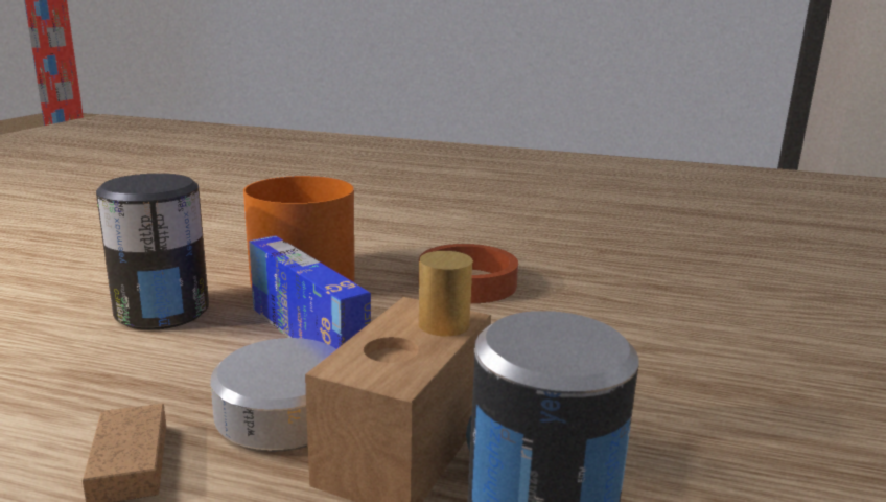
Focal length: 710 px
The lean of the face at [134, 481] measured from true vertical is 0°.
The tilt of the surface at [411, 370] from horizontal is 0°.
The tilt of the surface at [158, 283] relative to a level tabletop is 90°.
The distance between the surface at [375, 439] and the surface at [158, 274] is 270 mm.
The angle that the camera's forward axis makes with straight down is 70°.
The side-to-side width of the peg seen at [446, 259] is 30 mm.
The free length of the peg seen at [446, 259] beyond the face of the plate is 41 mm.
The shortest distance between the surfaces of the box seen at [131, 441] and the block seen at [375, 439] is 78 mm.
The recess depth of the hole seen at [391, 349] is 7 mm.
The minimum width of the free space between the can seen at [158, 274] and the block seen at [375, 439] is 197 mm.
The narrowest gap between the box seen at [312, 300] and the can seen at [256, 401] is 10 mm.
